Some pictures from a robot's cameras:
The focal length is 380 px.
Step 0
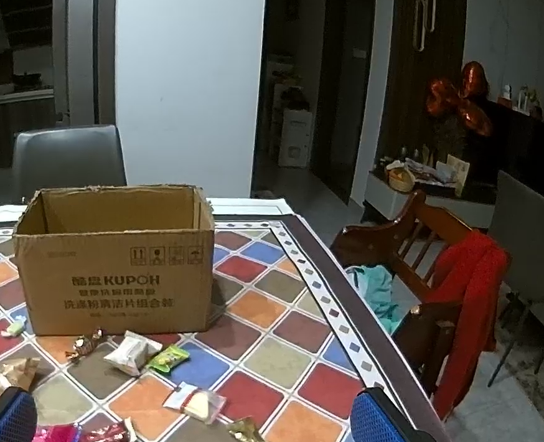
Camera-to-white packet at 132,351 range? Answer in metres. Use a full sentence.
Looking through the camera, the white packet at 132,351 is about 0.39 metres away.
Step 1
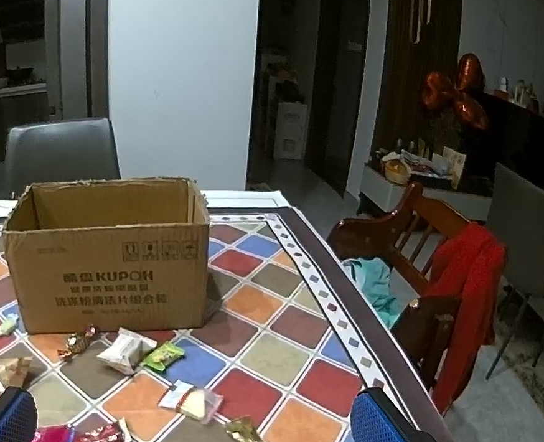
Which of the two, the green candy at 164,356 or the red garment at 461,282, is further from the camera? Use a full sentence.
Of the green candy at 164,356 and the red garment at 461,282, the more distant from the viewpoint is the red garment.
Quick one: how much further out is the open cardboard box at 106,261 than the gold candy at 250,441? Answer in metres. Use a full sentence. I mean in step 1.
Taking the gold candy at 250,441 as the reference, the open cardboard box at 106,261 is farther away by 0.07 metres.
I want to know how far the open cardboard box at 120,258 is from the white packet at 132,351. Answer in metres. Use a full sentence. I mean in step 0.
The distance of the open cardboard box at 120,258 from the white packet at 132,351 is about 0.11 metres.
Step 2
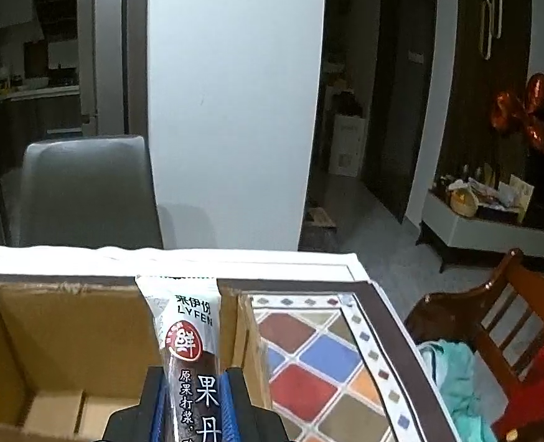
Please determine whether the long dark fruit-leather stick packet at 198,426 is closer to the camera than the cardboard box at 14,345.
Yes
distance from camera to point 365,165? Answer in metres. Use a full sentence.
The distance from the camera to point 365,165 comes out to 3.57 metres.
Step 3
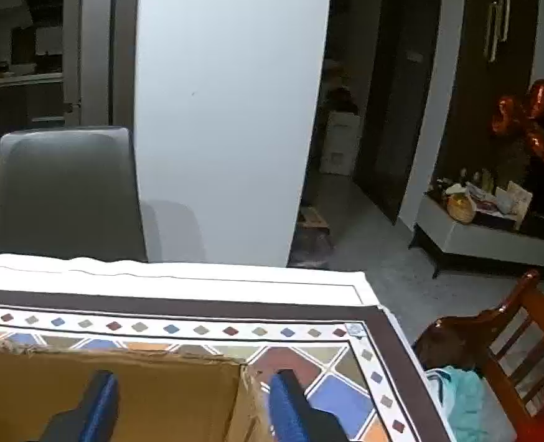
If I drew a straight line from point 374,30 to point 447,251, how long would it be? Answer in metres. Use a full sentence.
Point 374,30 and point 447,251 sit about 2.08 metres from each other.
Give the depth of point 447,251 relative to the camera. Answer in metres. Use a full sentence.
From where the picture was taken, point 447,251 is about 2.11 metres away.
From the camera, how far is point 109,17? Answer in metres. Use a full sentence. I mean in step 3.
The distance between the lens and point 109,17 is 1.09 metres.
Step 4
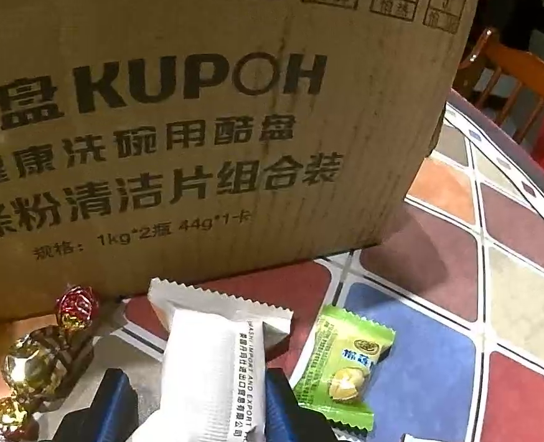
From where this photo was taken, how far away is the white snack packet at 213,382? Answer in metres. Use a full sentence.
The white snack packet at 213,382 sits 0.10 metres from the camera.
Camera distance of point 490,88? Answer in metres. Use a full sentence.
Point 490,88 sits 0.68 metres from the camera.
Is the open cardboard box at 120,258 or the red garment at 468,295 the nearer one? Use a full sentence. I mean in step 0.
Between the open cardboard box at 120,258 and the red garment at 468,295, the one closer to the camera is the open cardboard box.
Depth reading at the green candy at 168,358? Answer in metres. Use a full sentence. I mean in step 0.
The green candy at 168,358 lies at roughly 0.41 metres from the camera.
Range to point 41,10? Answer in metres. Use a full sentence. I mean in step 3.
Point 41,10 appears at a camera distance of 2.63 metres.
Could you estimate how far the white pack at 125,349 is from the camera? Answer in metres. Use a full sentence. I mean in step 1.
The camera is separated from the white pack at 125,349 by 0.38 metres.
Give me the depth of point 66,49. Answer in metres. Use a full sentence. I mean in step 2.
The estimated depth of point 66,49 from the camera is 3.04 metres.
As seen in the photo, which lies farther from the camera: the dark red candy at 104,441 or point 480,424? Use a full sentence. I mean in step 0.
Between the dark red candy at 104,441 and point 480,424, the greater distance from the camera belongs to point 480,424.
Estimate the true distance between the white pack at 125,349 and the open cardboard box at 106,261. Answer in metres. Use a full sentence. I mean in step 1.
Going straight from the white pack at 125,349 to the open cardboard box at 106,261 covers 0.10 metres.
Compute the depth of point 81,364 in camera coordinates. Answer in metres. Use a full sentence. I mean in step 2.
From the lens, point 81,364 is about 0.32 metres away.
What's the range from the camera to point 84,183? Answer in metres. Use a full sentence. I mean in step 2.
The range from the camera to point 84,183 is 0.95 metres.
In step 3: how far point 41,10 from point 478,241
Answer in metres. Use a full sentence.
The estimated distance from point 478,241 to point 41,10 is 3.85 metres.
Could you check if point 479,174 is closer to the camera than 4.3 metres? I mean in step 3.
Yes
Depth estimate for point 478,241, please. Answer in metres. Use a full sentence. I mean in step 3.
The camera is separated from point 478,241 by 2.10 metres.
